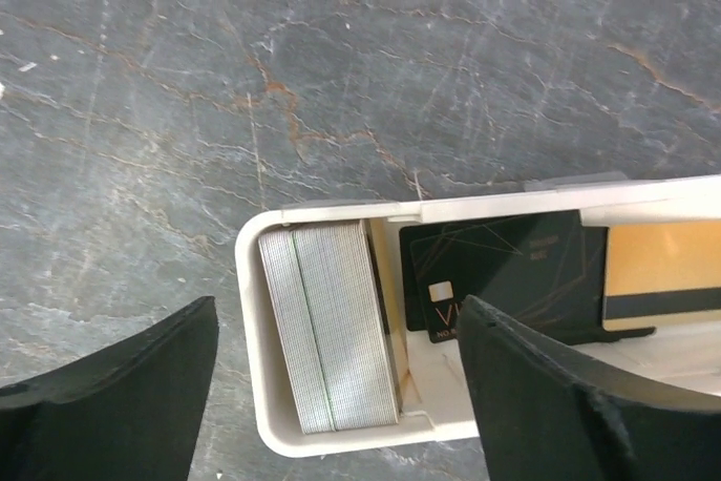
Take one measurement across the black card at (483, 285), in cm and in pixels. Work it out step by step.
True span ~ 9.7 cm
Edges: (416, 292), (602, 274)
Span in pixels = sqrt((602 - 416)**2 + (292 - 274)**2) = 187 px
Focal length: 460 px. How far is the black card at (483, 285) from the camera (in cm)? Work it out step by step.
Distance from the camera = focal length * true span / span in pixels = 460 * 9.7 / 187 = 23.9 cm
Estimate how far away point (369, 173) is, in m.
0.23
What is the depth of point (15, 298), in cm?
22.5
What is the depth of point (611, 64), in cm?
22.6
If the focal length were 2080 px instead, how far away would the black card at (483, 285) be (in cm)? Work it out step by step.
Distance from the camera = focal length * true span / span in pixels = 2080 * 9.7 / 187 = 107.9 cm
